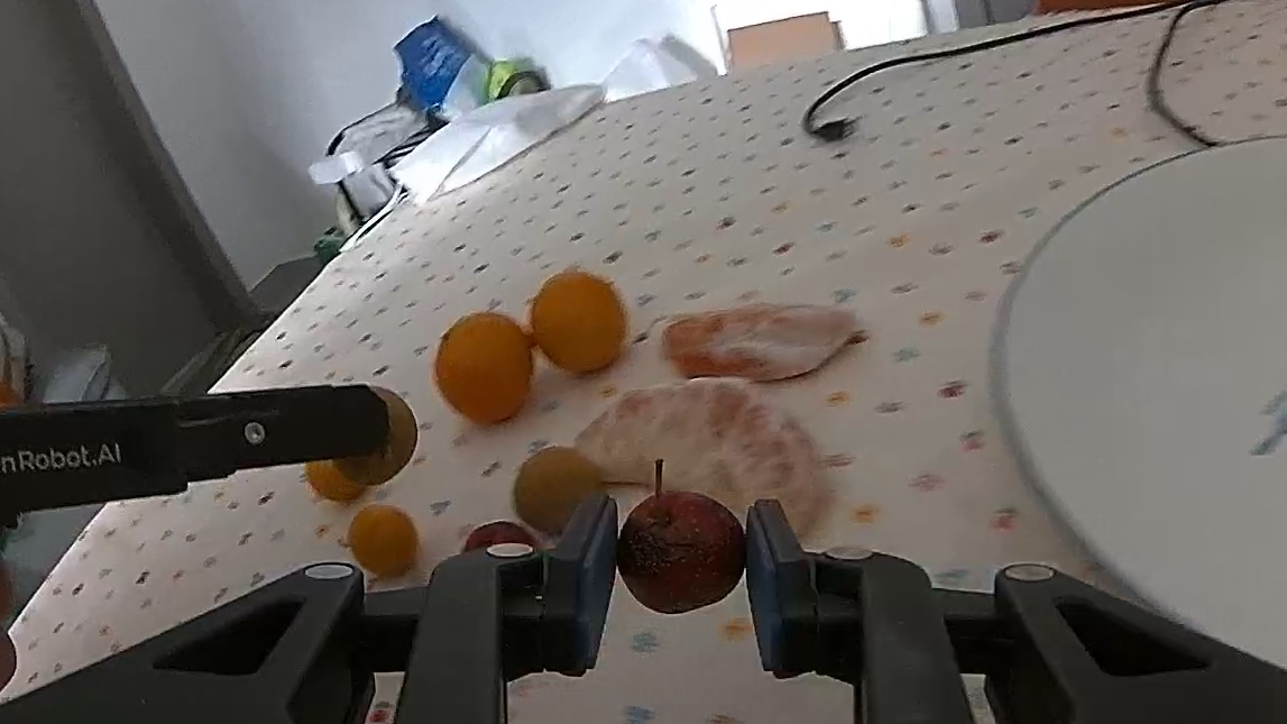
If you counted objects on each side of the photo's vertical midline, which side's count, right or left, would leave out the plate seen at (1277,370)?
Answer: Left
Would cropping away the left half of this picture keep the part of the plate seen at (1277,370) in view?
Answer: Yes
